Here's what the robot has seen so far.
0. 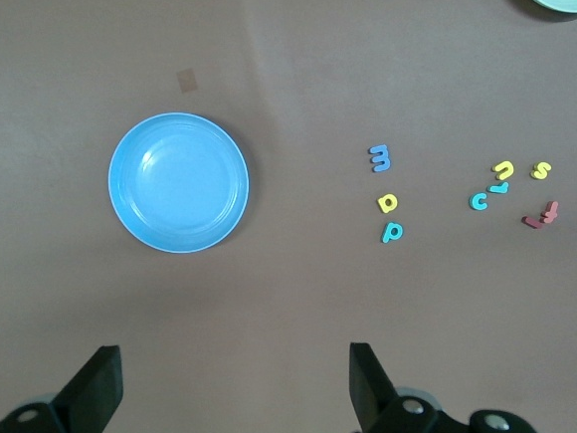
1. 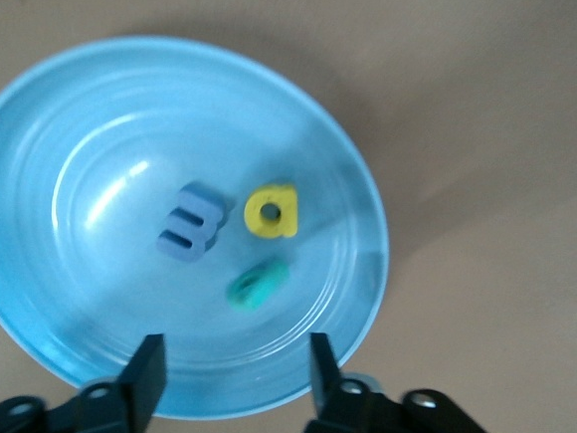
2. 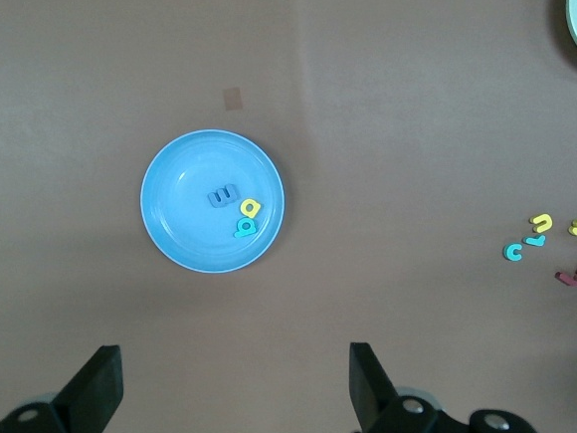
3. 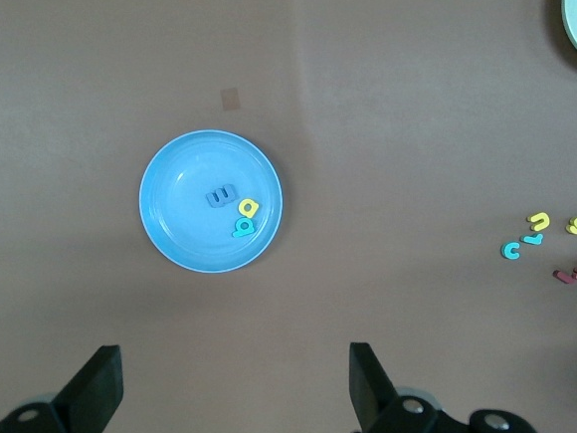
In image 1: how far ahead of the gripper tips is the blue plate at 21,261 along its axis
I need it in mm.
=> 32 mm
